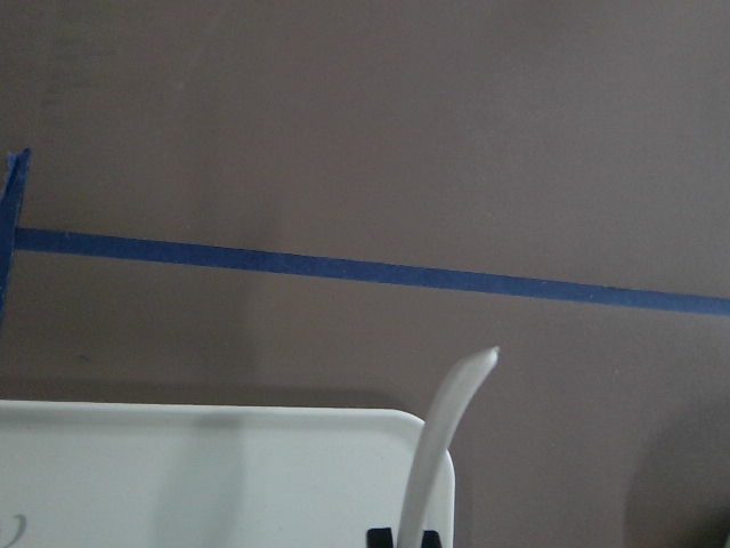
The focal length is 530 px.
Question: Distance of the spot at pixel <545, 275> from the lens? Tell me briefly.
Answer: Close to 281 mm.

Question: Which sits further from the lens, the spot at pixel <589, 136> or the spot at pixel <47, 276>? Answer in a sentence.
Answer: The farther one is the spot at pixel <589, 136>.

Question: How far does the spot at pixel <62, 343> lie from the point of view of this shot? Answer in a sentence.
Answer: I'd say 233 mm.

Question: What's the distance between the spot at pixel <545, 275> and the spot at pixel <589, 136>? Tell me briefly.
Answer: Around 84 mm, point to point.

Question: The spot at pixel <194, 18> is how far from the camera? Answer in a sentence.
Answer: I'd say 263 mm.

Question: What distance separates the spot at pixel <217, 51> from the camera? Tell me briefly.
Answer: 263 mm, roughly.

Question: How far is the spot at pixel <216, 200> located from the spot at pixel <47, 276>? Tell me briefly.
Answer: Best guess: 81 mm.

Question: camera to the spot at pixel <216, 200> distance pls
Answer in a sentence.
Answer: The depth is 254 mm.

